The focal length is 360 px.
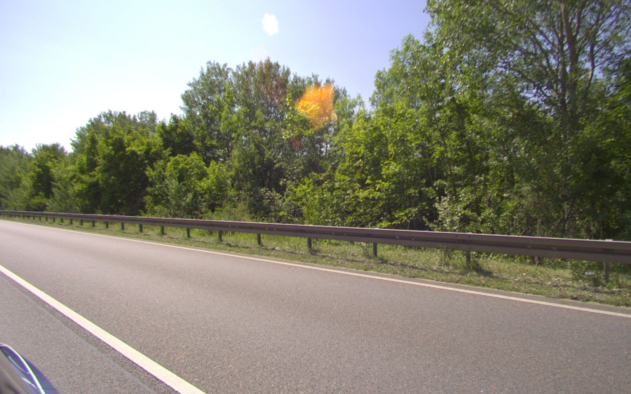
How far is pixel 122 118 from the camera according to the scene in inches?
1979

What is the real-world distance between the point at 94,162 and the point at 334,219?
80.5 feet

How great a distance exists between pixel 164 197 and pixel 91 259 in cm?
1600

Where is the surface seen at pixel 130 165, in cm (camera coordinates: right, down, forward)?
(-1276, -209, 2477)

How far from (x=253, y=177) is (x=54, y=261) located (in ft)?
43.4

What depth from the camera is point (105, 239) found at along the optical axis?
45.6 ft

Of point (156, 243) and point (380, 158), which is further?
point (380, 158)

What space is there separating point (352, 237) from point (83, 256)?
286 inches

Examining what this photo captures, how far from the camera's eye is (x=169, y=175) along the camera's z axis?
21351 mm

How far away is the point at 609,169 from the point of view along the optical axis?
25.6 feet

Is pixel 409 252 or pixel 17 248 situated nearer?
pixel 409 252

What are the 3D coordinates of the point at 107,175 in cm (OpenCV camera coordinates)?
(-1549, -159, 2681)

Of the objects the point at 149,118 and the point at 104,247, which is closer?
the point at 104,247

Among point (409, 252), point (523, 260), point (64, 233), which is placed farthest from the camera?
point (64, 233)

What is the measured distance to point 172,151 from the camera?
92.2 feet

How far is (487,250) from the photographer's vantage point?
603cm

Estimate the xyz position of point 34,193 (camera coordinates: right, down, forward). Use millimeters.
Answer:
(-30580, -334, 39098)

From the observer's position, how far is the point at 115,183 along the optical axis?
27.0 metres

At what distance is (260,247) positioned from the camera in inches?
398

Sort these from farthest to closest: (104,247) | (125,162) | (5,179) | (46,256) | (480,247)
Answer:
(5,179) → (125,162) → (104,247) → (46,256) → (480,247)

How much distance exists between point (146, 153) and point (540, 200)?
2495 centimetres

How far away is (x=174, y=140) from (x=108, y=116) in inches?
1025

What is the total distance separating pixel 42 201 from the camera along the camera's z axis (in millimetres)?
37528
